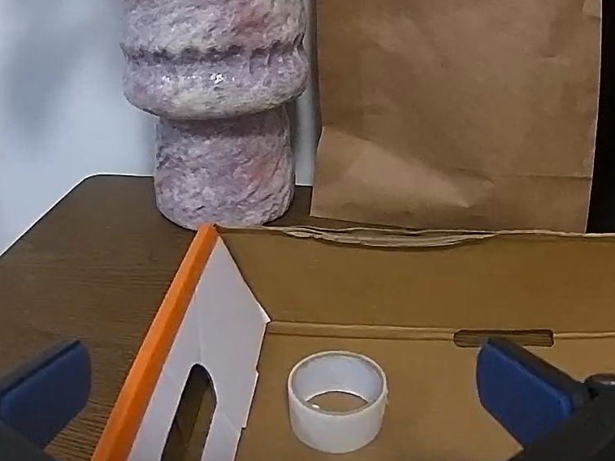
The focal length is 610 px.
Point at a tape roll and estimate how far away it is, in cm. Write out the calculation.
Pixel: (326, 372)
Opposite edges: (288, 402), (386, 402)
Size in pixels = 386 − 288 = 98 px
Real size ≈ 4.2 cm
Distance from the camera = focal length × real size ÷ size in pixels = 610 × 4.2 ÷ 98 = 26.1 cm
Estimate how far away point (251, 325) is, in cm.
30.7
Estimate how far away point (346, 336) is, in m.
0.324
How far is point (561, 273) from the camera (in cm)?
29.5
